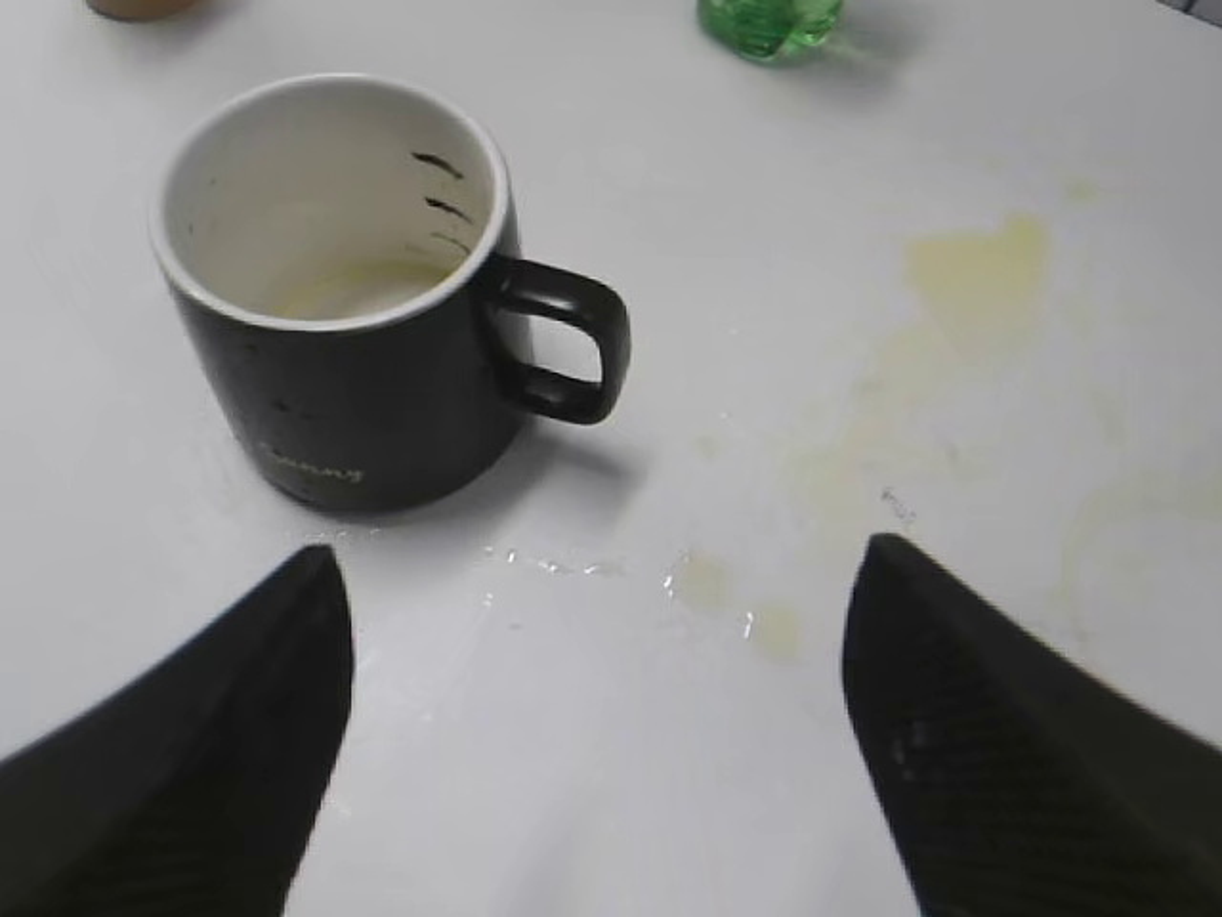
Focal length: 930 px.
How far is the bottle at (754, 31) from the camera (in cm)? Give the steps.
Physical size ~ 4.8 cm
Opposite edges: (709, 31), (831, 31)
Size in pixels = 831 - 709 = 122 px
Depth = focal length * physical size / size in pixels = 930 * 4.8 / 122 = 36.6 cm
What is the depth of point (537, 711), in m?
0.243
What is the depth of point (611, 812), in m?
0.232
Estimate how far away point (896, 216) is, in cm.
33.7
